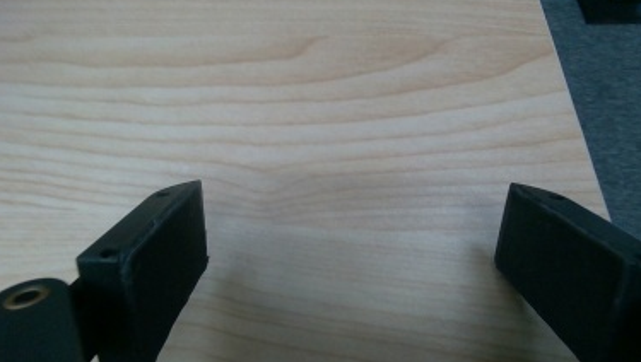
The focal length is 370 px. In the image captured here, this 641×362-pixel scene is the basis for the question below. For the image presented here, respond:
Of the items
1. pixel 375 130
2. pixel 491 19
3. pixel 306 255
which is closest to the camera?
pixel 306 255

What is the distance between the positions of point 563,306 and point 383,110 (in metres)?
0.084

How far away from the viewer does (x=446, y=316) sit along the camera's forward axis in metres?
0.099

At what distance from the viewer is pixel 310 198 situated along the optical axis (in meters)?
0.118

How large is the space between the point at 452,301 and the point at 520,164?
5.2 cm

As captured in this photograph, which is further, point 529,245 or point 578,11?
point 578,11

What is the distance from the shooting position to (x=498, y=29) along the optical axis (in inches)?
5.97

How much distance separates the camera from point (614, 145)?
32.53 inches

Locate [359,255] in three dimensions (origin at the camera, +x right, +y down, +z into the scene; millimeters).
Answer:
(11, 22, 109)

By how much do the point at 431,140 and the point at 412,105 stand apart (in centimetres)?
1.7

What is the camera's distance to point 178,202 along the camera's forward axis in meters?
0.080

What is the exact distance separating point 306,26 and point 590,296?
0.139 m

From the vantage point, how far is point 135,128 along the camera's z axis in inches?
5.40

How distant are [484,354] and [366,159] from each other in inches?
2.57

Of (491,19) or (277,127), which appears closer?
(277,127)

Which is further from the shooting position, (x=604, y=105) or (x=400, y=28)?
(x=604, y=105)

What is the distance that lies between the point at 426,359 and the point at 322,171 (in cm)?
6.3

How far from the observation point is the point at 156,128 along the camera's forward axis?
136 mm

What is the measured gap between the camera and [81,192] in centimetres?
12.5

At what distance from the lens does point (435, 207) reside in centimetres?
11.5

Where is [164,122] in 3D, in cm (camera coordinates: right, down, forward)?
(-5.8, -2.2, 13.8)

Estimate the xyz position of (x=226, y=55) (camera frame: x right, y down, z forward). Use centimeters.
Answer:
(-3.9, -5.2, 15.4)

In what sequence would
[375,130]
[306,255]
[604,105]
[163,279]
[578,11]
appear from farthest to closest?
1. [578,11]
2. [604,105]
3. [375,130]
4. [306,255]
5. [163,279]
